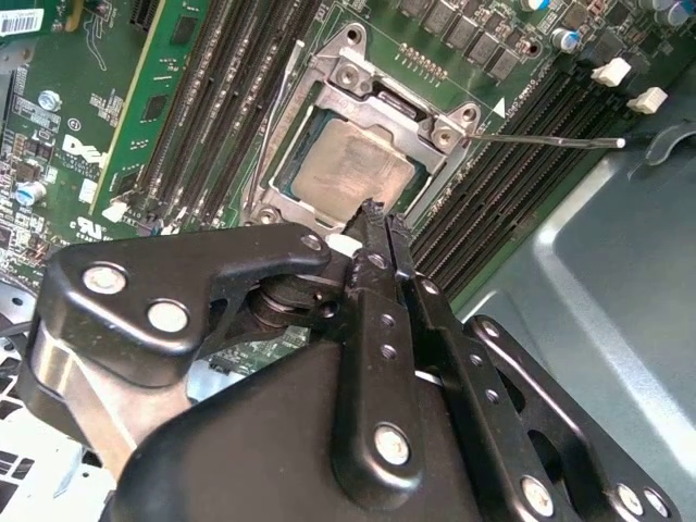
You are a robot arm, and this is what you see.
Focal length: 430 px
Prompt: Where along the depth axis is the cpu cover located at <439, 132>, counting from the camera (metres)?
Response: Around 0.18 metres

Prompt: How far is pixel <259, 355> located from the cpu cover located at <439, 132> (metres)?
Response: Around 0.16 metres

Prompt: In this picture, how far from the camera is pixel <368, 227> (metres)?
Response: Around 0.15 metres

